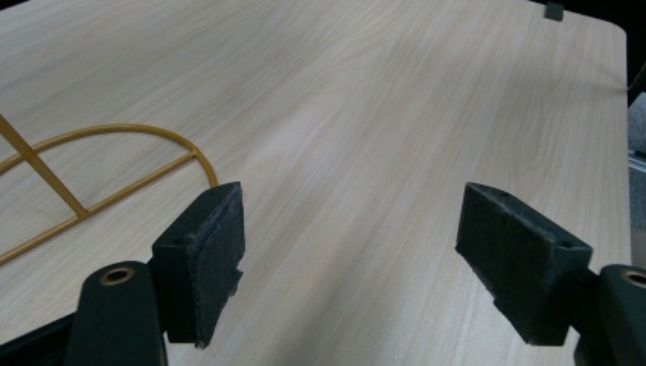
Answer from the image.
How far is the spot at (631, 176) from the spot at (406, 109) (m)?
1.360 m.
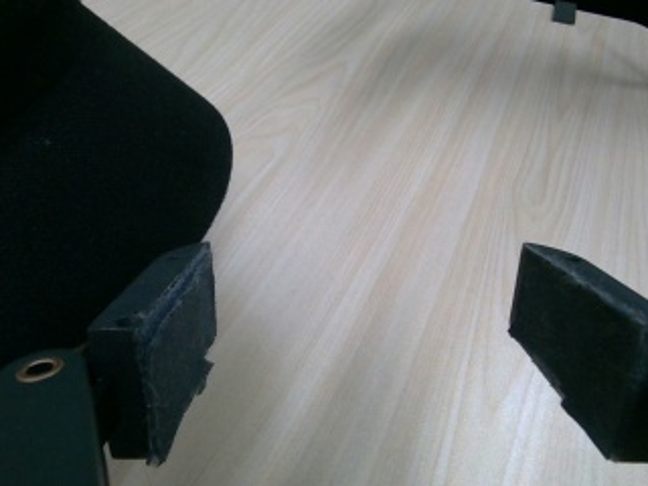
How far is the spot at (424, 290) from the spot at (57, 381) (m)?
0.183 m.
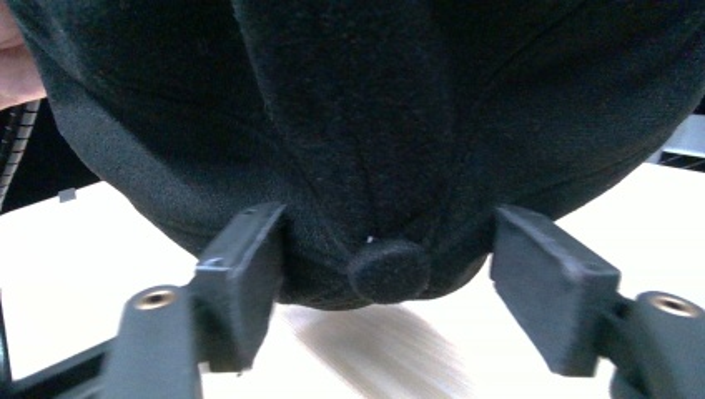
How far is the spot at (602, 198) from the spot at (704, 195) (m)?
0.093 m.
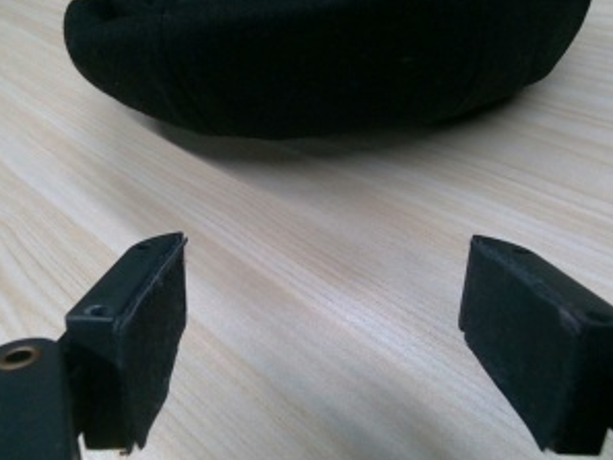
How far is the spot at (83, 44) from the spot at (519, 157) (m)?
0.172 m.
